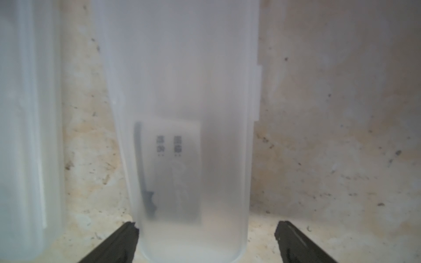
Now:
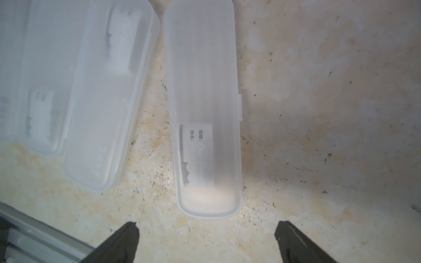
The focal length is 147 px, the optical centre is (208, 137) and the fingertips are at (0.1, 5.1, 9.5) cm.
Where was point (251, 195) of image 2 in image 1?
[276, 221]
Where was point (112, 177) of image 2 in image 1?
[39, 233]
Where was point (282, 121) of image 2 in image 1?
[331, 106]
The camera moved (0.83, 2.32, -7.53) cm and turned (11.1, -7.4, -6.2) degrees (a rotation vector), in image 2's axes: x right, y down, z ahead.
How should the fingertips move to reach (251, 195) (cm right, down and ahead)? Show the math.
Same point in image 1: (276, 221)
Lens distortion: small
Without the rotation = (276, 221) rotated by (-11.1, 7.4, 6.2) degrees = (300, 283)
Parallax in y = 283 - 195 = 88 px
Pixels from centre = 283 - 137 = 146 px
Depth = (focal length * move down - pixels from centre * move ahead) / parallax = (147 * 2.32 - 146 * (-7.53)) / 88 = (341.04 - (-1099.38)) / 88 = 1440.42 / 88 = 16.4 cm
Right of the camera ≈ 4.8 cm
Down from the camera ≈ 6.0 cm
Offset = (right, down, depth) - fingertips = (4.8, 6.0, 16.4) - (0.1, 5.1, 9.5) = (4.7, 0.9, 6.9) cm
Between the fingers? no
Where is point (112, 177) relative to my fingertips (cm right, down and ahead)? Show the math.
Same point in image 1: (39, 233)
Lens distortion: small
Without the rotation = (39, 233) rotated by (-11.1, 7.4, 6.2) degrees = (49, 243)
Parallax in y = 243 - 177 = 66 px
Pixels from centre = 243 - 137 = 106 px
Depth = (focal length * move down - pixels from centre * move ahead) / parallax = (147 * 2.32 - 106 * (-7.53)) / 66 = (341.04 - (-798.18)) / 66 = 1139.22 / 66 = 17.3 cm
Right of the camera ≈ -11.3 cm
Down from the camera ≈ 4.3 cm
Offset = (right, down, depth) - fingertips = (-11.3, 4.3, 17.3) - (0.1, 5.1, 9.5) = (-11.4, -0.8, 7.8) cm
Between the fingers? no
